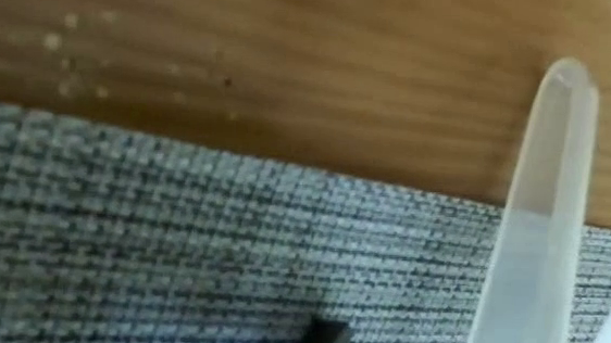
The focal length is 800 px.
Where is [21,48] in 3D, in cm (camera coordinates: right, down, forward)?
(-3.5, -1.5, 10.2)

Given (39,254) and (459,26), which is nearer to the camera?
(39,254)

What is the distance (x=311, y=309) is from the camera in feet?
0.49

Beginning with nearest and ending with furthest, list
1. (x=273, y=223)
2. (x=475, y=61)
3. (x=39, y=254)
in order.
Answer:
(x=39, y=254)
(x=273, y=223)
(x=475, y=61)

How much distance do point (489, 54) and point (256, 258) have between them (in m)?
0.06

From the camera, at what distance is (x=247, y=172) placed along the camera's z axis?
0.13m

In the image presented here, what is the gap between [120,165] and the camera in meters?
0.11

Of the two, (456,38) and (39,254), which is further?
(456,38)

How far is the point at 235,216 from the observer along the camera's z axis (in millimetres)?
130

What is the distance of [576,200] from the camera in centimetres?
18.6

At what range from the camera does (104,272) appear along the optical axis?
0.12 m

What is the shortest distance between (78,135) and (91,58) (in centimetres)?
1.0

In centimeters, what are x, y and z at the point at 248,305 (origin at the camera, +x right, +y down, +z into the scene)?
(-1.0, 2.4, 14.0)

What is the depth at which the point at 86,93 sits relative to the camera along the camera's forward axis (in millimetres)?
109

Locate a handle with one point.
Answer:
[512,331]

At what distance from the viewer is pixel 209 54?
11.9cm

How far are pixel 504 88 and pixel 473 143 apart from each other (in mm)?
13
